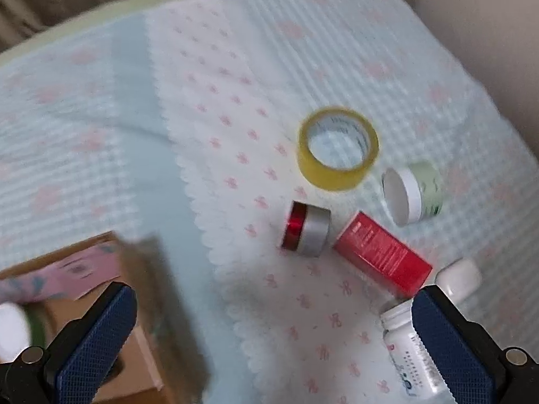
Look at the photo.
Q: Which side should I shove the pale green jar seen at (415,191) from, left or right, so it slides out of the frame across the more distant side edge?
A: Right
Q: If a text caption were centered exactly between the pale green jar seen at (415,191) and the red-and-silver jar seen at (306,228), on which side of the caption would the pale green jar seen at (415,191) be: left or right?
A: Right
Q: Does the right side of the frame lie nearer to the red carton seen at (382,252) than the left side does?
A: Yes
